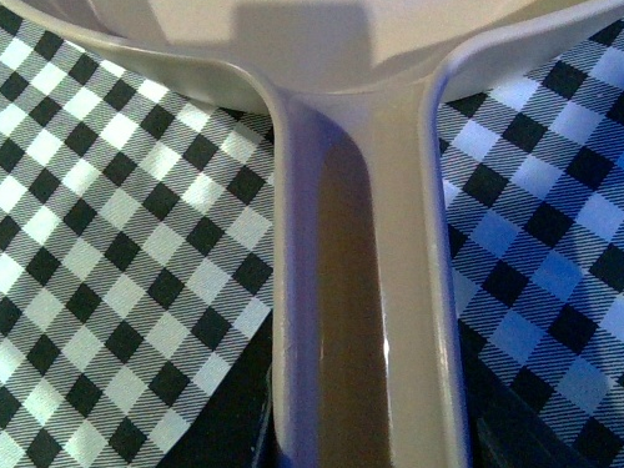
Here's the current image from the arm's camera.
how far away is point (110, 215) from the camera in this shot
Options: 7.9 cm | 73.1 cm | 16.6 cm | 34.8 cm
16.6 cm
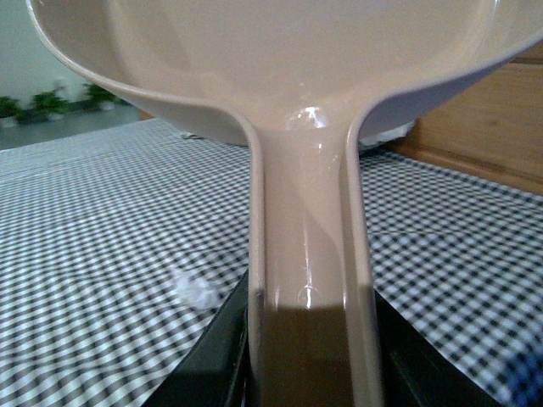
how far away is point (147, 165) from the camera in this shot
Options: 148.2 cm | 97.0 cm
97.0 cm
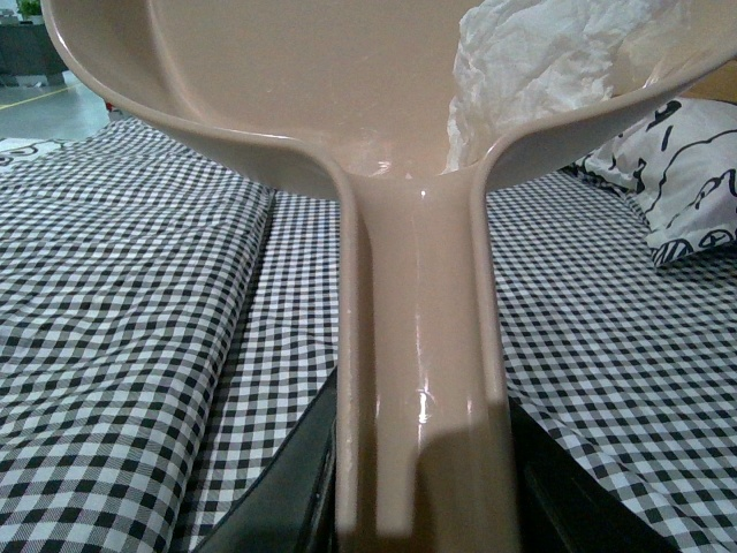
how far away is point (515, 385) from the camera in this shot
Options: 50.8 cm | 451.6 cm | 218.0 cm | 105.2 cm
50.8 cm
